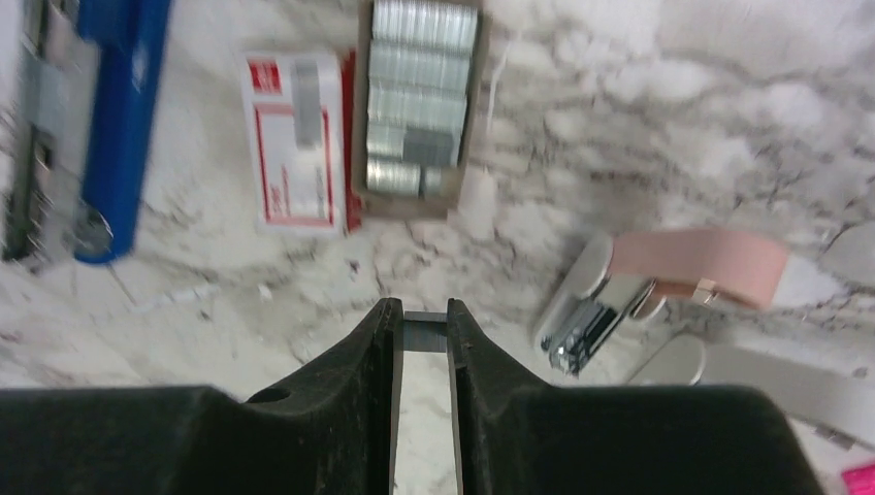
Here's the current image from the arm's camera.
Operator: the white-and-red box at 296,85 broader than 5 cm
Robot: no
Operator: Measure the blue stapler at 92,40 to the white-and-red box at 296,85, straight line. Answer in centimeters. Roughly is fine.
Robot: 6
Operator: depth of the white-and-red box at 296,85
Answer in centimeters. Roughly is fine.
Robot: 15
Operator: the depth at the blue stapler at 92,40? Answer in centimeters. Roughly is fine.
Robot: 14
